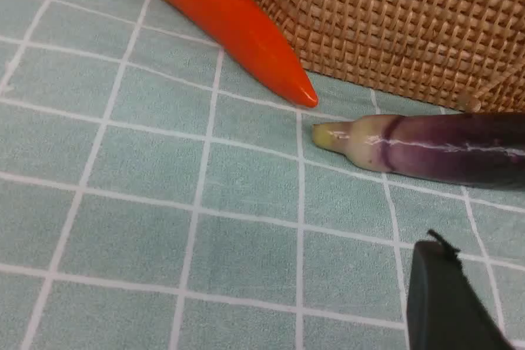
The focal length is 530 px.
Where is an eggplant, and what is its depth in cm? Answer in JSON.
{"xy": [505, 150], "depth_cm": 28.5}
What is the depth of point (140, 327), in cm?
19.9
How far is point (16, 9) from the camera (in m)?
0.298
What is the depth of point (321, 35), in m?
0.306
